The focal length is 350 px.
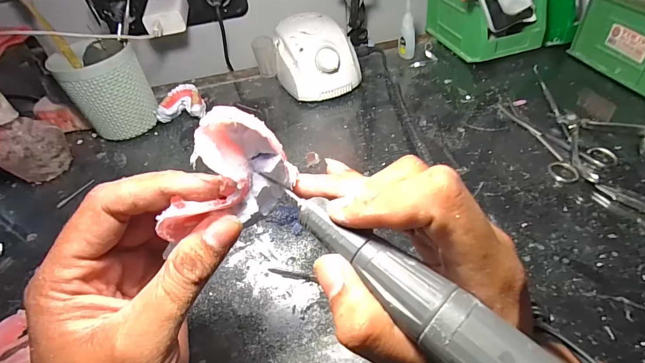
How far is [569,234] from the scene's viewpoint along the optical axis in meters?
0.309

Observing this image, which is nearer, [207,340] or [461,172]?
[207,340]

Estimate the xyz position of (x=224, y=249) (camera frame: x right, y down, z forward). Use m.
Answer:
(-0.045, 0.031, 0.162)

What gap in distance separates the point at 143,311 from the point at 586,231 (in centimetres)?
35.3

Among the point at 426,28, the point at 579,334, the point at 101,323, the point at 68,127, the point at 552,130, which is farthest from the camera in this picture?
the point at 426,28

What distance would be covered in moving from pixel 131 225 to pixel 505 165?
35.8 cm

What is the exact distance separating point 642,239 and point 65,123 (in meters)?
0.691

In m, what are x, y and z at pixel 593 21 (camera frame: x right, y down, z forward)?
(0.372, -0.220, 0.475)

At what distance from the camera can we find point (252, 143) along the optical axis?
0.160 metres

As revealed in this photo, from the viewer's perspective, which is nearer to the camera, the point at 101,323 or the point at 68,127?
the point at 101,323

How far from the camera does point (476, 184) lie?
364mm

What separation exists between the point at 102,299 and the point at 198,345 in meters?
0.147

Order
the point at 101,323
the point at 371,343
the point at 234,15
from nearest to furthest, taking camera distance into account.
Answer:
the point at 371,343 < the point at 101,323 < the point at 234,15

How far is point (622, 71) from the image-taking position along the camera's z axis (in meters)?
0.454

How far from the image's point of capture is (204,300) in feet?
0.992

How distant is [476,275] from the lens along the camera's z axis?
12.5 cm

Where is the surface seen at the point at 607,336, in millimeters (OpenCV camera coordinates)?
(205, 111, 246)

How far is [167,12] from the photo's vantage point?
0.474m

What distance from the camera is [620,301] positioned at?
26.2 centimetres

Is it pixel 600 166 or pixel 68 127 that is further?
pixel 68 127

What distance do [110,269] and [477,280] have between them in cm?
15.8

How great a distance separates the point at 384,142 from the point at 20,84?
0.588 meters

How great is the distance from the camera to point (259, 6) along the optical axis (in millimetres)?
571
